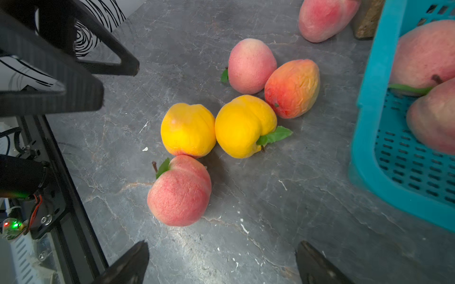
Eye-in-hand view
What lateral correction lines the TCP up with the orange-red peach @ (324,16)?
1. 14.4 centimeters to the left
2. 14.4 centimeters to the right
2.
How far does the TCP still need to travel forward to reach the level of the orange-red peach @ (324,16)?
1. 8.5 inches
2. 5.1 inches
1.
